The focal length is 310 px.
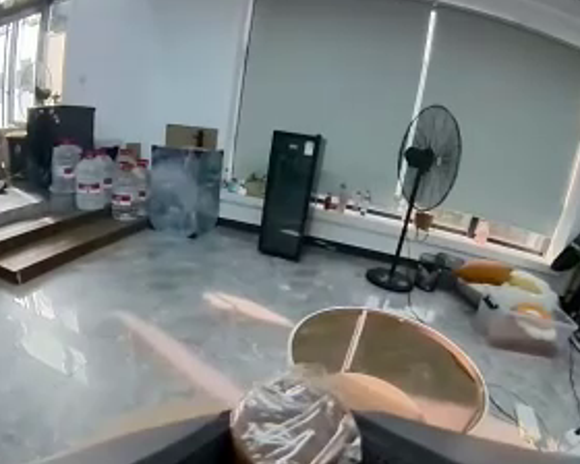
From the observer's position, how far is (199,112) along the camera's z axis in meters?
3.25

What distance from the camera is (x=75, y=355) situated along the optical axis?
123.6 cm

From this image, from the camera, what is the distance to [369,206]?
3201 millimetres

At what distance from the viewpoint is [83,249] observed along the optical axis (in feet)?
7.28

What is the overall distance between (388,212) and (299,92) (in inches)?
60.91

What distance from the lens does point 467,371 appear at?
89.6 cm

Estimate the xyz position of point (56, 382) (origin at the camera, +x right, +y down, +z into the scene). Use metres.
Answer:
(-0.996, 0.625, 1.056)

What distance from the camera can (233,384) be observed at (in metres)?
1.27

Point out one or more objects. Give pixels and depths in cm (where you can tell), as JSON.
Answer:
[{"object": "container", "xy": [295, 429]}, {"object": "fan", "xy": [427, 148], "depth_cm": 231.6}]

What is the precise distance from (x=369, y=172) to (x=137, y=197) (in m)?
2.33

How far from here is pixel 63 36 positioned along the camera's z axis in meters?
3.60

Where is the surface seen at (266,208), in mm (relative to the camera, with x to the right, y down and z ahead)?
(-208, -209, 2717)

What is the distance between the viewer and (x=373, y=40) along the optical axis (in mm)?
2836

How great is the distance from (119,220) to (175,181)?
668 millimetres

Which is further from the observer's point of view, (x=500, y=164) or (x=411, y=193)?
(x=500, y=164)

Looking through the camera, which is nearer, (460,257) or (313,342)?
(313,342)

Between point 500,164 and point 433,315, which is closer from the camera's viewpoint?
point 433,315

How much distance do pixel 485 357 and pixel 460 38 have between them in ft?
9.58
